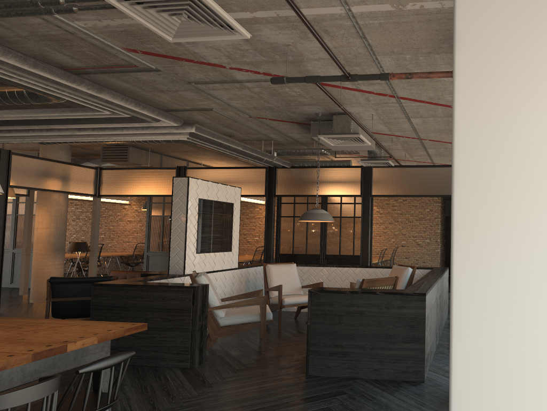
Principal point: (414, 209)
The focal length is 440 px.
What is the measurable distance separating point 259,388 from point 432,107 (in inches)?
156

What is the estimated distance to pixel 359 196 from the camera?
8656 mm

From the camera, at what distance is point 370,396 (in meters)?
3.78

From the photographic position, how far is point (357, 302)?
4293mm

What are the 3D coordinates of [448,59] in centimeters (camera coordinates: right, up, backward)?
(33, 148, -438)

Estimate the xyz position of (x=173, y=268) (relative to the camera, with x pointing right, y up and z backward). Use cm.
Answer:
(-316, -77, -584)

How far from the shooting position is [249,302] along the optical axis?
519cm

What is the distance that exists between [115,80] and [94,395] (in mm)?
4025

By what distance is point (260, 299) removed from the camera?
5228mm

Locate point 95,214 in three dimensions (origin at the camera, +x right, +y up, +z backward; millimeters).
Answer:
(-6739, -103, -9386)

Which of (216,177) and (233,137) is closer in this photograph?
(233,137)

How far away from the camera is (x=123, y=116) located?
5.40 meters

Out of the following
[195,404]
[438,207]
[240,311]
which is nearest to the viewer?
[195,404]

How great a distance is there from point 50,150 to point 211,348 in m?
6.46

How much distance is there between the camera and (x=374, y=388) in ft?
13.1

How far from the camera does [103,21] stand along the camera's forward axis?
3683 millimetres

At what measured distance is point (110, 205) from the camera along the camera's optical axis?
48.3 feet

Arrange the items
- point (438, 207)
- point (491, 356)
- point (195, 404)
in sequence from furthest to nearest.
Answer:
point (438, 207)
point (195, 404)
point (491, 356)

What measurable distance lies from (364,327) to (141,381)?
2.09 m

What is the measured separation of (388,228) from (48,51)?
32.0 ft

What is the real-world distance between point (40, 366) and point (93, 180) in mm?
8835

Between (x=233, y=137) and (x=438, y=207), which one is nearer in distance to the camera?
(x=233, y=137)

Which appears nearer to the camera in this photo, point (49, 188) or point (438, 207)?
point (49, 188)
